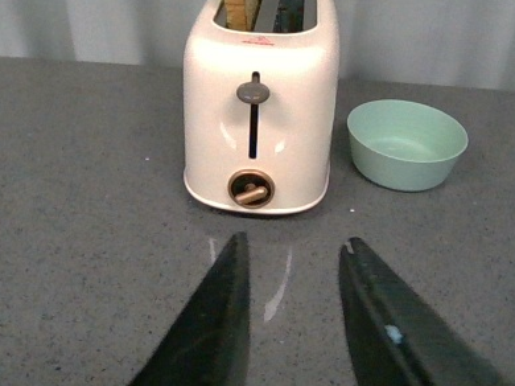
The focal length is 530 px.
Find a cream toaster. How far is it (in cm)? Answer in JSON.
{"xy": [260, 85], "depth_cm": 38.1}
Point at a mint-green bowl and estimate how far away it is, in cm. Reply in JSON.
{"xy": [407, 144], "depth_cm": 58.8}
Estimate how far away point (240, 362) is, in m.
0.082
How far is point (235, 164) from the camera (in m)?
0.433
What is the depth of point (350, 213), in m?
0.488
